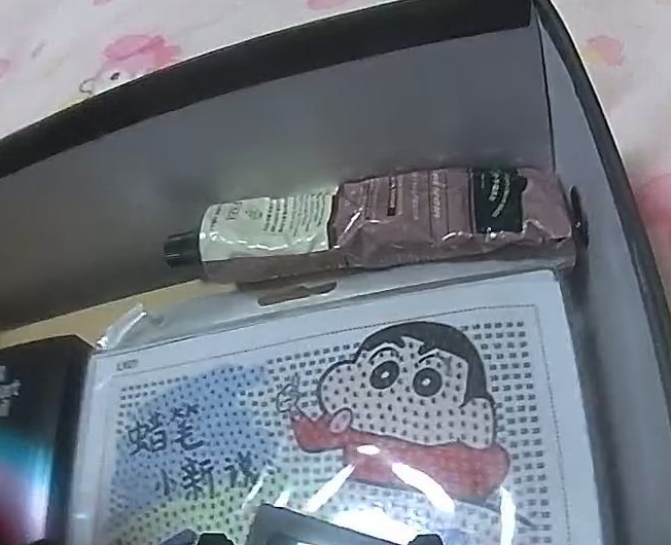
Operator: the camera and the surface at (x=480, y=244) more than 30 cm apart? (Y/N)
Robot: N
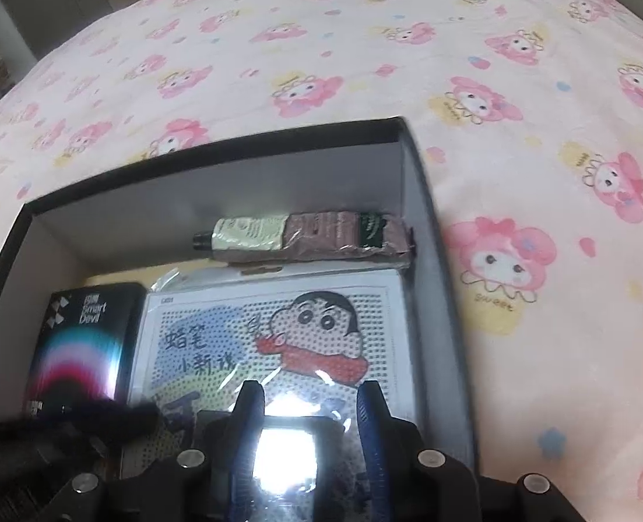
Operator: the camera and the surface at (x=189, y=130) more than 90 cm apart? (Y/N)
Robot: N
